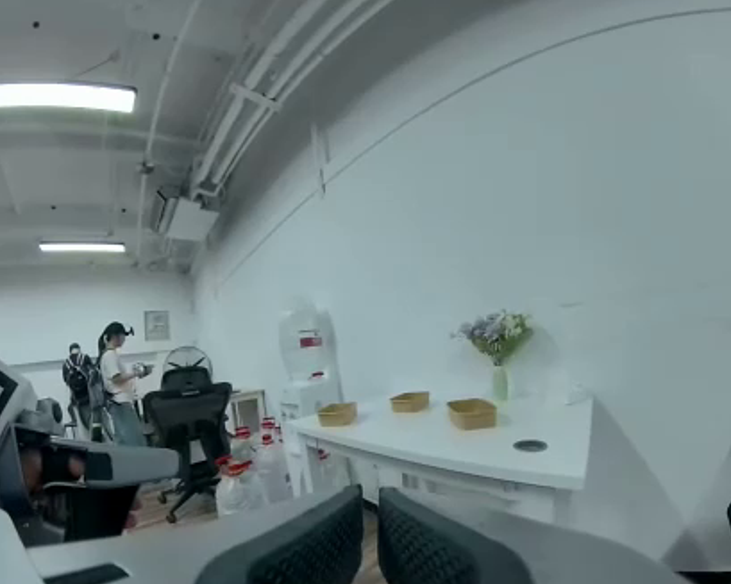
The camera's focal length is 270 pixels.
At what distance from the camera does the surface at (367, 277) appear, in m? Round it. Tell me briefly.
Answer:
About 1.6 meters from the camera.
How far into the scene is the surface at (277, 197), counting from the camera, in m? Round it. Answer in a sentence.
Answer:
The surface at (277, 197) sits about 2.5 meters away.
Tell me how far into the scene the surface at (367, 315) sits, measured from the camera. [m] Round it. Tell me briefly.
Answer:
1.5 meters.
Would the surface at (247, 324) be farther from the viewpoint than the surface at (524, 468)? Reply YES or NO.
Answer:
YES.
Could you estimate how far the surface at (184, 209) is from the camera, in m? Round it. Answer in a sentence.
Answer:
It's roughly 3.1 meters from the lens.
